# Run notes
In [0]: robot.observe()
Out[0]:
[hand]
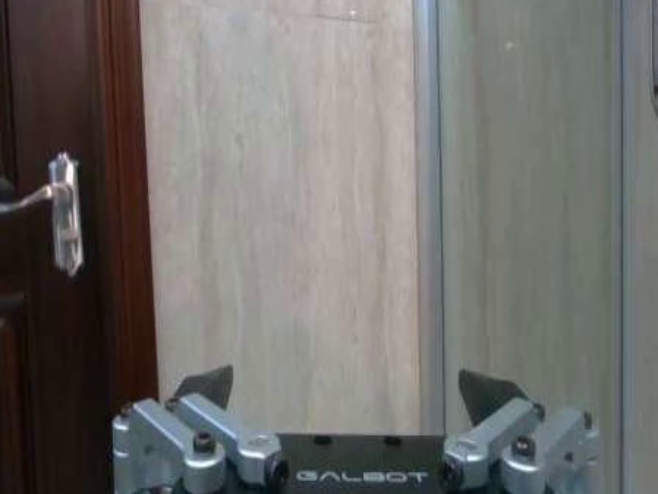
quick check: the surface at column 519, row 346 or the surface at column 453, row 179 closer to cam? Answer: the surface at column 519, row 346
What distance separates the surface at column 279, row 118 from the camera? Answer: 78.7 cm
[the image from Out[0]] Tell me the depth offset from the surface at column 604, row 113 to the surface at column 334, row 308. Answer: 23.9 cm
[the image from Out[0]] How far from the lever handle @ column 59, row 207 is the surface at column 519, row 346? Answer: 73.1 cm
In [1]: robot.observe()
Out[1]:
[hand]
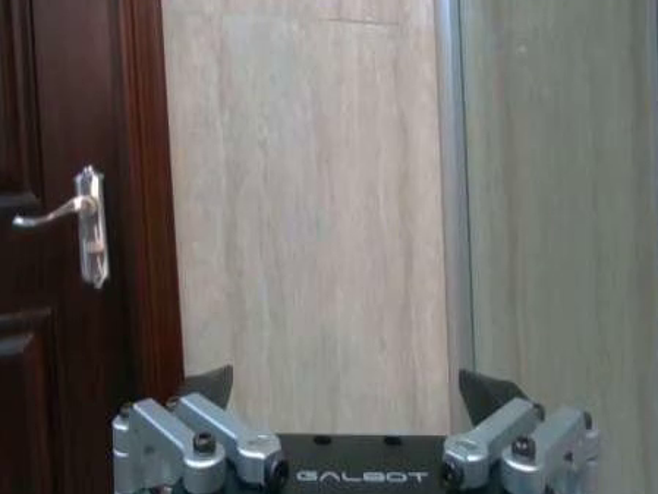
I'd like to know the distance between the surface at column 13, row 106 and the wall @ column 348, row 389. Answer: 62.2 cm
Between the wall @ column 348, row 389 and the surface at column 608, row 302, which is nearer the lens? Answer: the surface at column 608, row 302
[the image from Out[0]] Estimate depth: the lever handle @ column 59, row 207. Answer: 72.9 cm
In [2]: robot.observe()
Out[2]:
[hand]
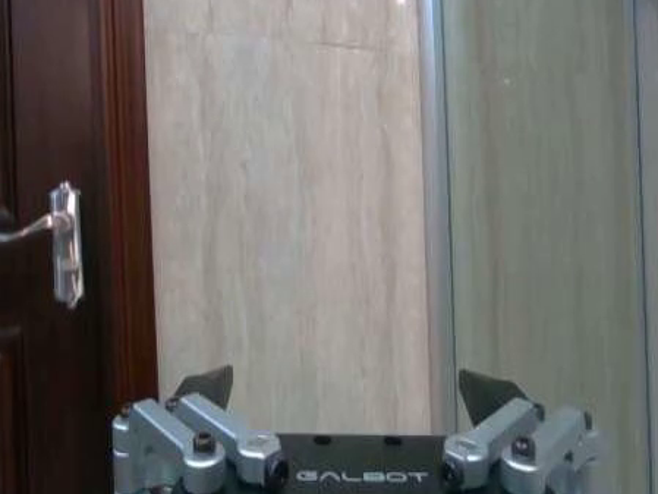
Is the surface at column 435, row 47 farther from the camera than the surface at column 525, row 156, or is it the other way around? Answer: the surface at column 435, row 47
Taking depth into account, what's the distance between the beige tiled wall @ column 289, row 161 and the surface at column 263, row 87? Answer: 9.9 cm
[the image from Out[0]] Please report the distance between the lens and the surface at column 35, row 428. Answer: 74.4 cm
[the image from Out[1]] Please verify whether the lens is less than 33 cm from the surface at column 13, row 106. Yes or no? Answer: no
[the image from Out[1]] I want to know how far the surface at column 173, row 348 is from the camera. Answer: 68.9 cm
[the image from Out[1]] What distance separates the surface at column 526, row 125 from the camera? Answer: 75.4 cm
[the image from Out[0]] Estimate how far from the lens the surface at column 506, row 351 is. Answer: 76.4 cm
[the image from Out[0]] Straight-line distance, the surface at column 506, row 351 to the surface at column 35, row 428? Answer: 74.7 cm
